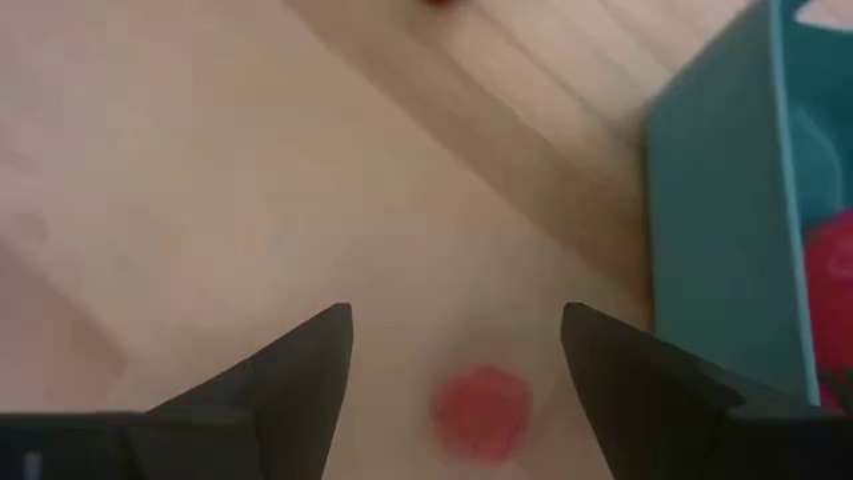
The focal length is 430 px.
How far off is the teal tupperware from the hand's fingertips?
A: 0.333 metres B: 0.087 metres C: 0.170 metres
B
